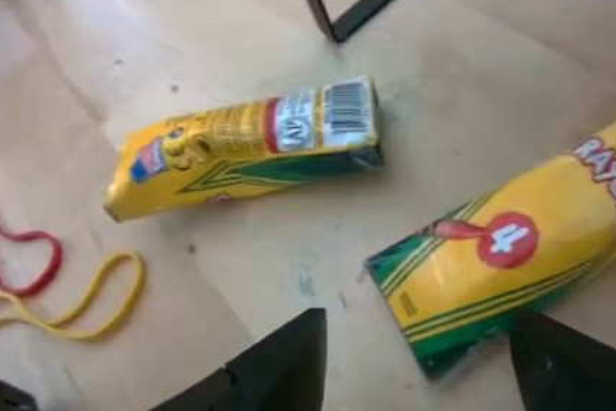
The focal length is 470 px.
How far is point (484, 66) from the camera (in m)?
0.168
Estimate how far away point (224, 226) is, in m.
0.171
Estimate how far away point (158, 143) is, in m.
0.154
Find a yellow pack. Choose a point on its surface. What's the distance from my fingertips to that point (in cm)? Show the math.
Where the fingertips would meet: at (418, 325), depth ~ 10.9 cm
Yellow pack: at (530, 238), depth ~ 11.2 cm
Forward = object depth - fingertip depth = 11.2 - 10.9 = 0.3 cm
Right of the fingertips ~ 2.7 cm
Down from the fingertips ~ -2.0 cm
Straight-line distance = sqrt(forward**2 + right**2 + down**2) = sqrt(0.3**2 + 2.7**2 + (-2.0)**2) = 3.4 cm
